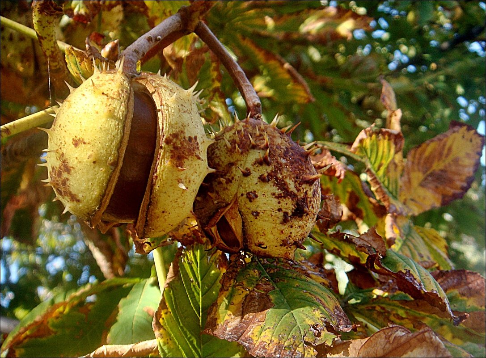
Relative to the camera, the green stem @ (160,267) sits at a depth of 24.1 centimetres.
Seen from the camera, the tree branch @ (232,70) lies at a depth of 23.4 centimetres.
The curled dry leaf @ (413,280) is at a depth of 21.8 centimetres.
Looking at the point at (24,71) and the point at (161,87), the camera sits closer to the point at (161,87).
Between the point at (127,69) and the point at (449,158), the greater distance from the camera belongs to the point at (449,158).
